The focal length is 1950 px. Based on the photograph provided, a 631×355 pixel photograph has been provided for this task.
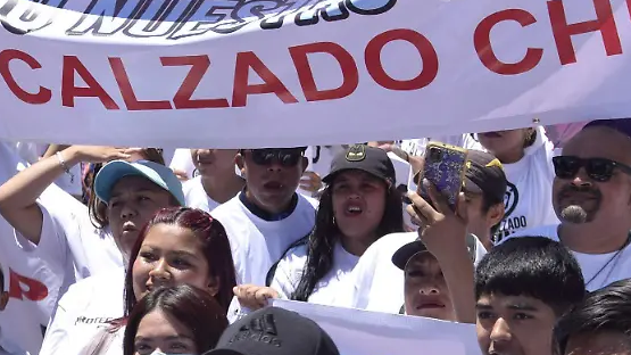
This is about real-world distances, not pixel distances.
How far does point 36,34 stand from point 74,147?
141 cm

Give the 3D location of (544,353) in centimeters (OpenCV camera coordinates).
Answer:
(53, 41, 456)

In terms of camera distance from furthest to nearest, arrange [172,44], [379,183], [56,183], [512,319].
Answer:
1. [56,183]
2. [379,183]
3. [172,44]
4. [512,319]

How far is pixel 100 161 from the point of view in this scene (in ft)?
22.7

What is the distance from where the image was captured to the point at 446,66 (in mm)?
5300

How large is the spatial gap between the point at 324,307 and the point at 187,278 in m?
0.38

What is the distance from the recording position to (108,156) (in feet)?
22.7

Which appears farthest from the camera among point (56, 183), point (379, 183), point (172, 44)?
point (56, 183)

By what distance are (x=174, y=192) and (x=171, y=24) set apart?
35.6 inches

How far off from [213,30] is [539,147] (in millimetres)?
2276

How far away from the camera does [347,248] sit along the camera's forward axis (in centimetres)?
640

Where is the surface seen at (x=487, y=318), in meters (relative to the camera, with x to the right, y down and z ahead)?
(0.40, 0.33, 4.63)

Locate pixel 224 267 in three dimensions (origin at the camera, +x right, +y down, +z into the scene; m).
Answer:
(-0.25, 0.25, 5.41)

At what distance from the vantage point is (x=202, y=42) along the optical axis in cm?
539

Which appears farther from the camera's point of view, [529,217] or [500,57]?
[529,217]

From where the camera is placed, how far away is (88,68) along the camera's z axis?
5489 millimetres

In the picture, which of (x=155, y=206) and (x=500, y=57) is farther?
(x=155, y=206)

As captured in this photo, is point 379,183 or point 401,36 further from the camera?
point 379,183

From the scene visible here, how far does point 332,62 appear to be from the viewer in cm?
535

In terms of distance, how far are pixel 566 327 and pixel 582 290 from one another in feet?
2.77

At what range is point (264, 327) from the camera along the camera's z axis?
397 cm

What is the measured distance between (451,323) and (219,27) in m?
1.06

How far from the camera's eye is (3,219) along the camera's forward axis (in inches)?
275
